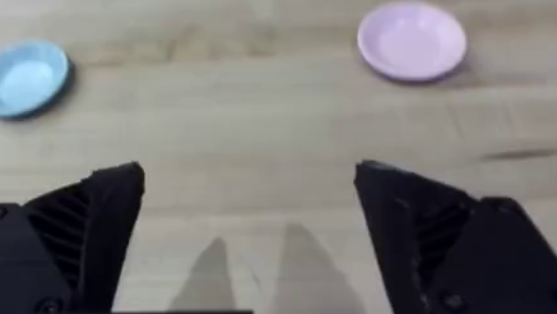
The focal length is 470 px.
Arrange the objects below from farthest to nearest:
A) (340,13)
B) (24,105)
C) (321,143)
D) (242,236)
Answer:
(340,13) → (24,105) → (321,143) → (242,236)

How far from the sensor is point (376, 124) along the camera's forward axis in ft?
1.097

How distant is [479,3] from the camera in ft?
1.277

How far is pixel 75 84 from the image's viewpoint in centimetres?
36.9

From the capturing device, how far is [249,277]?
0.933ft

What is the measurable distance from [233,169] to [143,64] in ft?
0.424

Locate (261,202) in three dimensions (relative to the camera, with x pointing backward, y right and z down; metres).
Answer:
(-0.308, -0.011, 0.030)

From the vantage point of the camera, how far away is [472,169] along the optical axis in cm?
31.3

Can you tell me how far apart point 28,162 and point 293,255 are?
0.677 feet

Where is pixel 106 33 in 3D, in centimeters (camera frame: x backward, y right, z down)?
(-39.7, -15.2, -10.8)

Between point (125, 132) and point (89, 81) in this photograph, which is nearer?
point (125, 132)

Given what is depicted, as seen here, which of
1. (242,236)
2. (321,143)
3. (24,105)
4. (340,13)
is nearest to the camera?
(242,236)

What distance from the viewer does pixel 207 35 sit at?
39.0 centimetres

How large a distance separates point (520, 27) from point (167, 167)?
0.292 meters

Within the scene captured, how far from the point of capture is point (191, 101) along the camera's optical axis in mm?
354

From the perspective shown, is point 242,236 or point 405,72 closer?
point 242,236

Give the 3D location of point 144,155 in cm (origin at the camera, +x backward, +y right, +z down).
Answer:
(-33.1, -9.7, -0.1)

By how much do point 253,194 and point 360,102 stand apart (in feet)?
0.347

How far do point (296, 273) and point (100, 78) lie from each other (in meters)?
0.224

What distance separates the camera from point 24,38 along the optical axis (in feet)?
1.316

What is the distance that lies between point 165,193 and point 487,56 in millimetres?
259

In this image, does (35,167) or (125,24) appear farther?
(125,24)

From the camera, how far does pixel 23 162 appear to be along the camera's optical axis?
33.3cm
